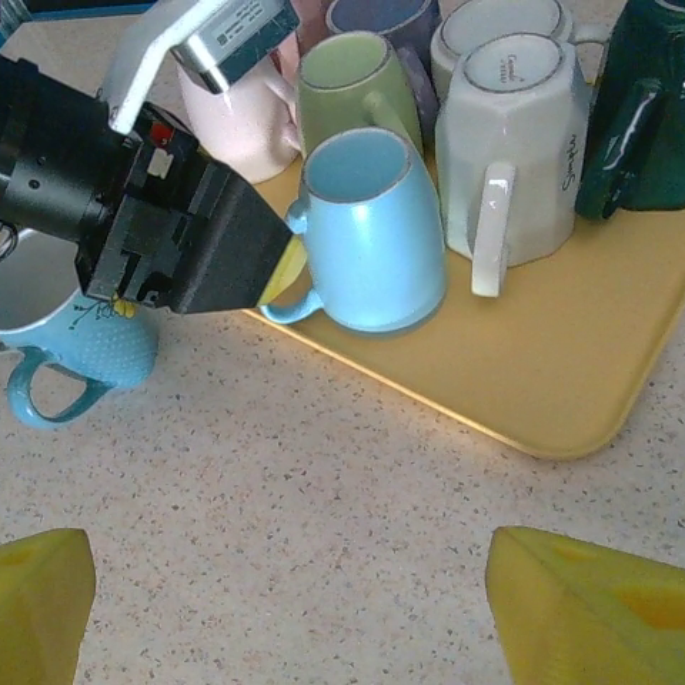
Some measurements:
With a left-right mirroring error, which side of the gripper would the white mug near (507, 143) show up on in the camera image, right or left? left
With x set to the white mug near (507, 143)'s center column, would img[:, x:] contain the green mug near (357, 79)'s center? no
